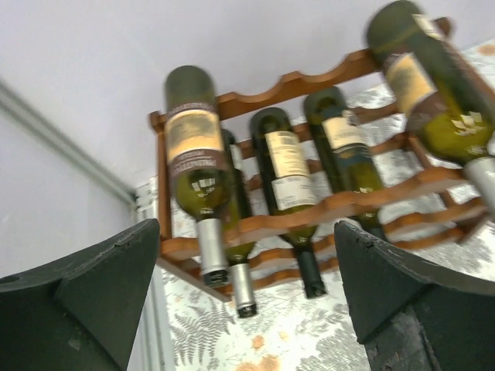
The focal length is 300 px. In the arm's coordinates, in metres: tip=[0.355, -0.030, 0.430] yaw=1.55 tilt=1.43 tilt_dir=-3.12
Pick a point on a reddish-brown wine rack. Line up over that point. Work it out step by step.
Reddish-brown wine rack: pixel (468, 216)
Spot straight below the gripper: (311, 331)
Error right in the image ≈ 0.233 m
Error up in the image ≈ 0.122 m
Image right, in the arm's axes = (cos(yaw), sin(yaw)) = (cos(1.55), sin(1.55)) = (0.021, 1.000)
Image up, in the arm's axes = (-sin(yaw), cos(yaw)) = (-1.000, 0.021)
Move = error right * image right + error up * image up = 0.233 * (0.021, 1.000) + 0.122 * (-1.000, 0.021) = (-0.117, 0.236) m
New position = tip + move = (0.355, -0.030) + (-0.117, 0.236) = (0.238, 0.206) m
Distance to move = sqrt((-0.117)^2 + 0.236^2) = 0.263 m
Lined up to begin with (within 0.02 m)? 0.263 >= 0.02, so no
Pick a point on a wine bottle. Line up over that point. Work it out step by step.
Wine bottle: pixel (447, 106)
Spot straight below the gripper: (311, 331)
Error right in the image ≈ 0.176 m
Error up in the image ≈ 0.169 m
Image right, in the arm's axes = (cos(yaw), sin(yaw)) = (cos(1.55), sin(1.55)) = (0.021, 1.000)
Image up, in the arm's axes = (-sin(yaw), cos(yaw)) = (-1.000, 0.021)
Move = error right * image right + error up * image up = 0.176 * (0.021, 1.000) + 0.169 * (-1.000, 0.021) = (-0.165, 0.180) m
New position = tip + move = (0.355, -0.030) + (-0.165, 0.180) = (0.190, 0.150) m
Distance to move = sqrt((-0.165)^2 + 0.180^2) = 0.244 m
Lined up to begin with (within 0.02 m)? 0.244 >= 0.02, so no
